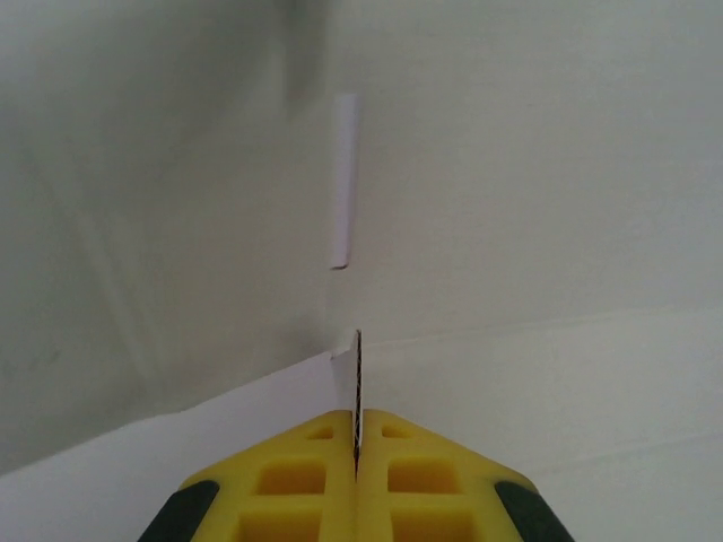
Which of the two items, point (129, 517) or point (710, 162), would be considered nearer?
point (129, 517)

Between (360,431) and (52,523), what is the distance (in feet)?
0.47

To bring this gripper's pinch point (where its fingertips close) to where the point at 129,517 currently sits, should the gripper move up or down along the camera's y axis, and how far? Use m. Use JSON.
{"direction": "down", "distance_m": 0.052}

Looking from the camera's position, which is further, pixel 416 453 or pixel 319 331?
pixel 319 331

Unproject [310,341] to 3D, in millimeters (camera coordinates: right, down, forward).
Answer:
(-20, 30, 187)

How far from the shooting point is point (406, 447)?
0.242ft

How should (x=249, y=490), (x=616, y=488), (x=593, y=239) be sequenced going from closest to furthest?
(x=249, y=490)
(x=616, y=488)
(x=593, y=239)

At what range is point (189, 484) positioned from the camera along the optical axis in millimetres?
63

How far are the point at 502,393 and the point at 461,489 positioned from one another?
11.3cm

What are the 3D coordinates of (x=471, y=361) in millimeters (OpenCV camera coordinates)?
(44, 35, 173)

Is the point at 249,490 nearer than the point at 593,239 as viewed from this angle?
Yes

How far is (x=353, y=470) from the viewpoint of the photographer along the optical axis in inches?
2.63

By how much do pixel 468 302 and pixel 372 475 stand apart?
0.414ft

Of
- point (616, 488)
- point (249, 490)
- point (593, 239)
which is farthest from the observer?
point (593, 239)

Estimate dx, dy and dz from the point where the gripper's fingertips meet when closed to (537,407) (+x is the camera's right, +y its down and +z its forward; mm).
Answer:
(65, 16, 72)

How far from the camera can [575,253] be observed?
188 millimetres

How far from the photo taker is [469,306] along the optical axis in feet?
0.59

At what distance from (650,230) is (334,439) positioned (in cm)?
18.0

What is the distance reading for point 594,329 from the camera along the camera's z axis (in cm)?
17.6

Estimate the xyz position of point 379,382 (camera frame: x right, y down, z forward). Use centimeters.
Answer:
(0.8, 4.3, 17.1)

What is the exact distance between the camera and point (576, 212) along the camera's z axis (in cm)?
19.5

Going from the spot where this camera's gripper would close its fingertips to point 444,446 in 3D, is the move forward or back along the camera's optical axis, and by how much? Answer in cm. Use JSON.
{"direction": "back", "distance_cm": 1.9}

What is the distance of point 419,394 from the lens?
169mm

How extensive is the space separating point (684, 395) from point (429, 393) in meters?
0.10

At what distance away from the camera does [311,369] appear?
0.18m

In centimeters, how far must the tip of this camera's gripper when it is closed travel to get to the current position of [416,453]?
2.3

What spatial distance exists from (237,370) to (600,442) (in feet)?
0.47
